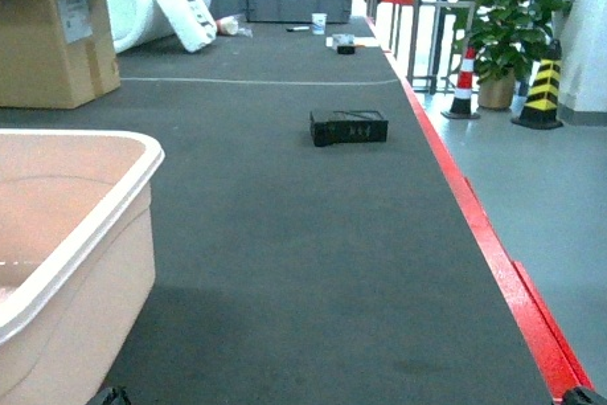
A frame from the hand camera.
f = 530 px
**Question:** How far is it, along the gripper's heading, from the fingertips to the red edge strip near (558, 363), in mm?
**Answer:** 278mm

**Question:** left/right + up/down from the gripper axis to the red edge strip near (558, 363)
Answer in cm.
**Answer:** right 21cm / down 21cm

